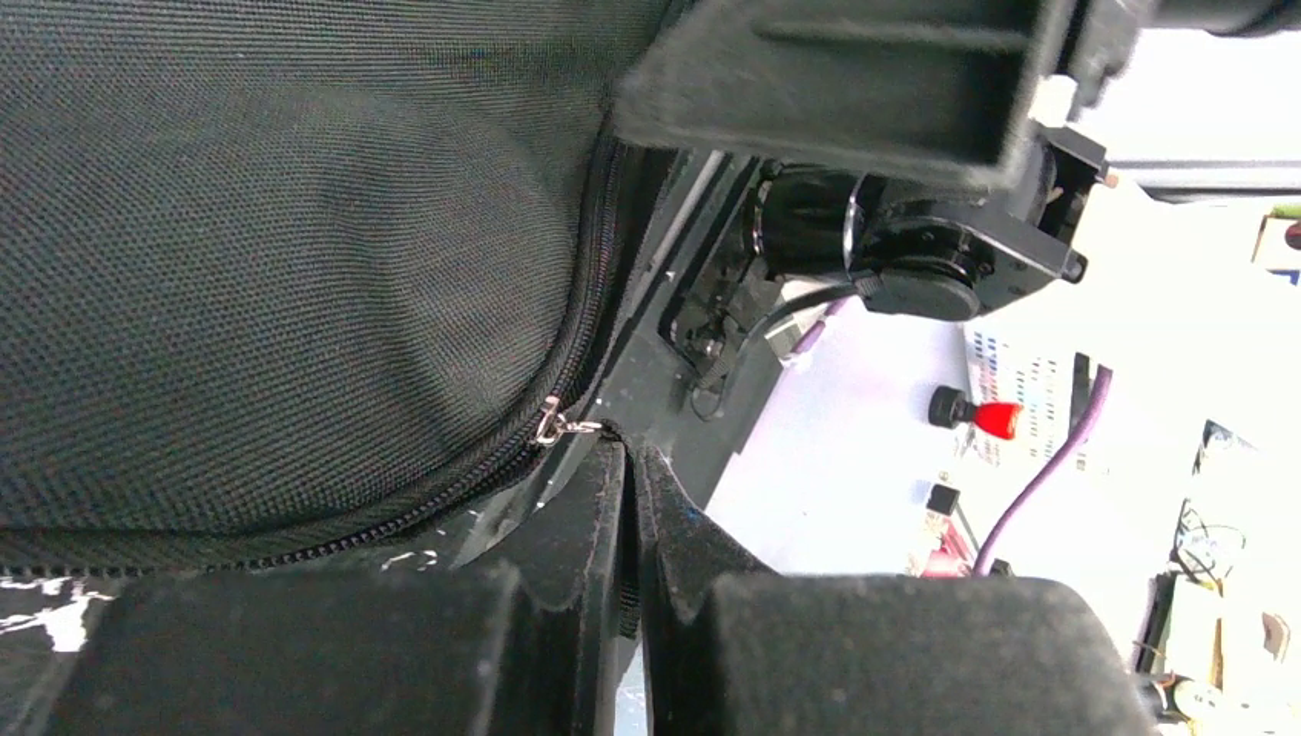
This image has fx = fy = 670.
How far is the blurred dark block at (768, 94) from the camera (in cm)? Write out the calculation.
Physical span ≈ 8.0 cm
Edges: (615, 94), (1034, 94)
Span in the image = 1034 - 615 = 419 px
Distance = focal length * physical span / span in the image = 670 * 8.0 / 419 = 12.8 cm
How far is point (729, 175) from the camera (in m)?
0.337
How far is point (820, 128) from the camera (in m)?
0.133
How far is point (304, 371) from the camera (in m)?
0.208
